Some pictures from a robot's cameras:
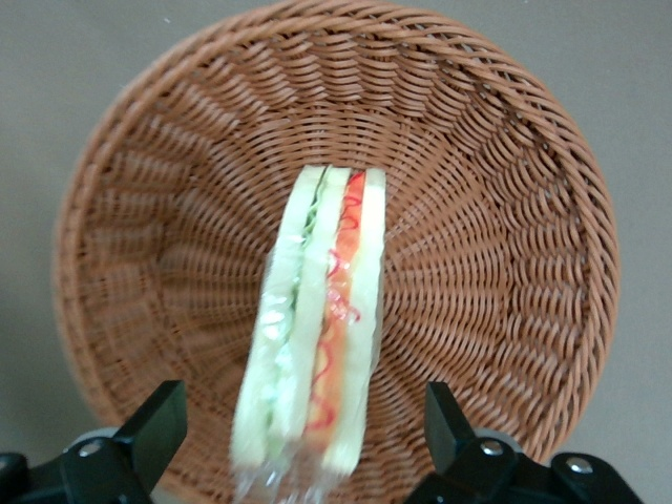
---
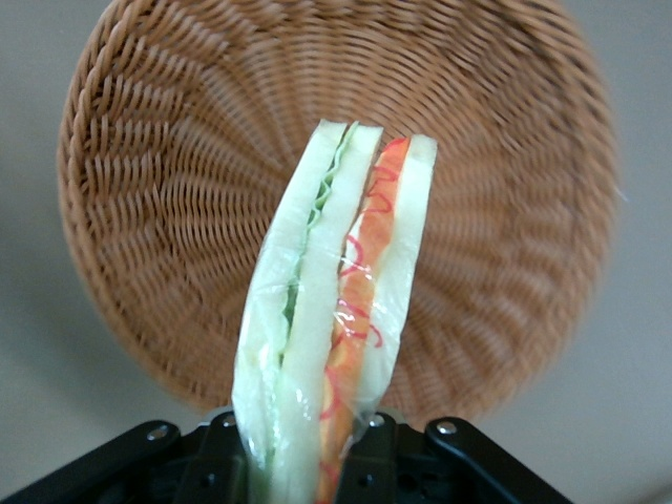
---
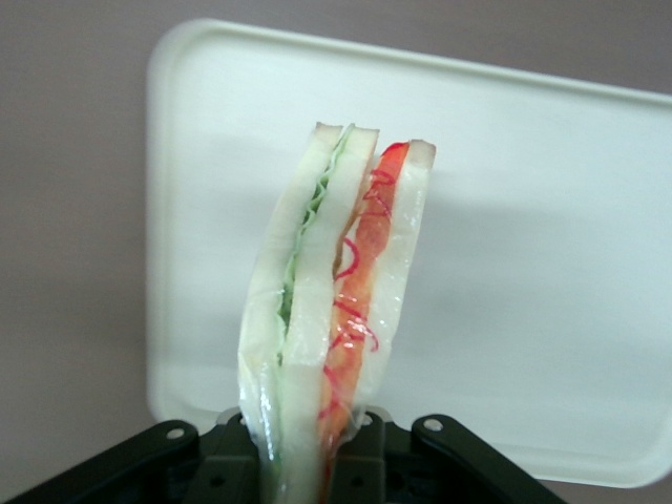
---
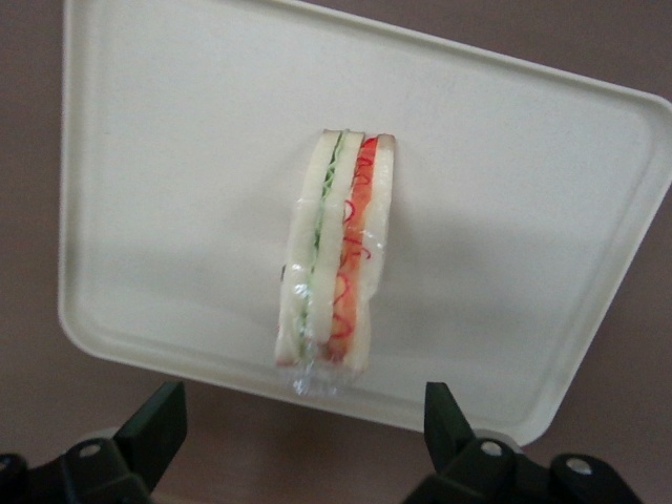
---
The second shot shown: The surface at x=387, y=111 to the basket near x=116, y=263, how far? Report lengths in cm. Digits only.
18.5
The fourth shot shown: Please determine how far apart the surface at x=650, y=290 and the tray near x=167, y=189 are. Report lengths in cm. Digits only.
33.4
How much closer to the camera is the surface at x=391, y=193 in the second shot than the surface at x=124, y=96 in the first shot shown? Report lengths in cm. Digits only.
5.4
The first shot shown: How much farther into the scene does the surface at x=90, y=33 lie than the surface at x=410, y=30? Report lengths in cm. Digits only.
5.3
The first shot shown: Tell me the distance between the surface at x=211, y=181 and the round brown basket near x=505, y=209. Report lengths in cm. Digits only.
17.6
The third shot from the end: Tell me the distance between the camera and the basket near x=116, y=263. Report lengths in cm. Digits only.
24.4
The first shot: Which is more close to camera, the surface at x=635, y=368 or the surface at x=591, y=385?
surface at x=591, y=385
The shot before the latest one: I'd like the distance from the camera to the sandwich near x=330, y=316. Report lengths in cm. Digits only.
12.2
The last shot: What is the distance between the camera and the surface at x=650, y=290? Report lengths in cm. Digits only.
27.7
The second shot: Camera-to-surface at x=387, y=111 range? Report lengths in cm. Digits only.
23.7
